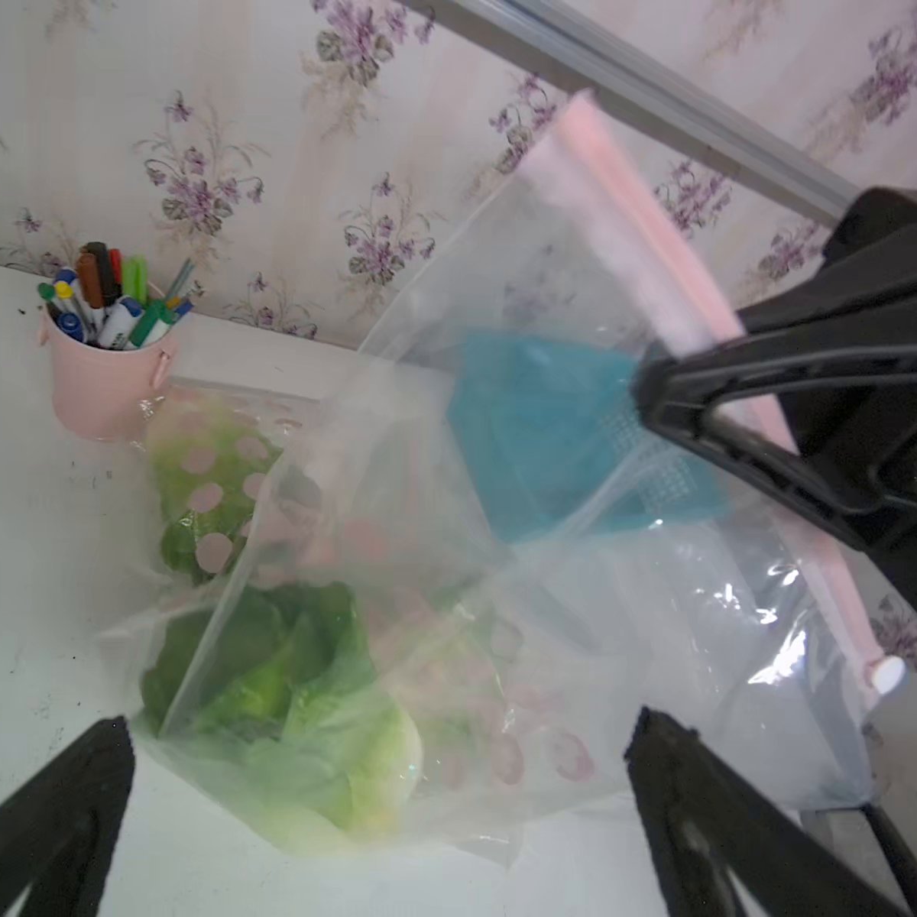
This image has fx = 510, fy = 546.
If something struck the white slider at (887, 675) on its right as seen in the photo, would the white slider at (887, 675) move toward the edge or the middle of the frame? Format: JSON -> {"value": "the middle"}
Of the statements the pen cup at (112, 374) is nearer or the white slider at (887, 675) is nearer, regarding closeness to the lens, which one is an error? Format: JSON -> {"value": "the pen cup is nearer"}
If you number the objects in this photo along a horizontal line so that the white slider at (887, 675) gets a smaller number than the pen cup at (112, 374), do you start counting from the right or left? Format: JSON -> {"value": "right"}
